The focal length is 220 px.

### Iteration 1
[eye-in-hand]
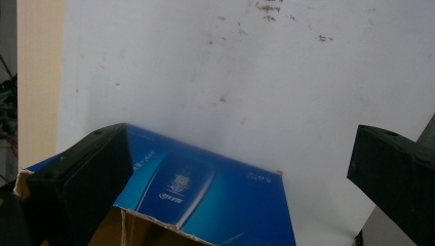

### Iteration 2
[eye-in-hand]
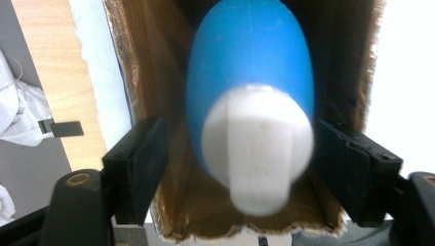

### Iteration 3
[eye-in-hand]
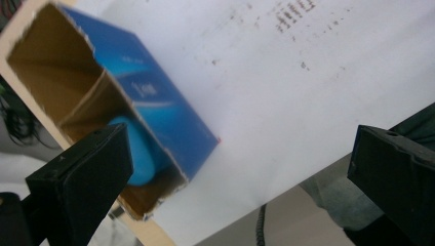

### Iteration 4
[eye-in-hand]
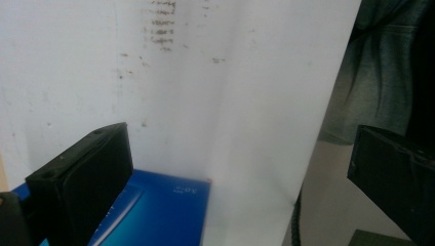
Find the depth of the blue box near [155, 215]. ~278 mm.
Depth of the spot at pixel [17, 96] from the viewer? ~335 mm.
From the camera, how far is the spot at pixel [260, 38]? ~284 mm.
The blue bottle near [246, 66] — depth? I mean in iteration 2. ~70 mm.
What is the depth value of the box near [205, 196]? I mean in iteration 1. ~230 mm.
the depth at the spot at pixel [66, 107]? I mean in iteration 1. ~346 mm.
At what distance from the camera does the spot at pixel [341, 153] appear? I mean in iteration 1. ~302 mm.
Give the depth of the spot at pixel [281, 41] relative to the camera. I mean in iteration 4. ~284 mm.
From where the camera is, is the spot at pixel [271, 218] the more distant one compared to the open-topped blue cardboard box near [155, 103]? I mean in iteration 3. Yes.
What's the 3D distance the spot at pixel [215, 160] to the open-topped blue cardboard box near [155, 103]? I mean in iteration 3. ~168 mm.
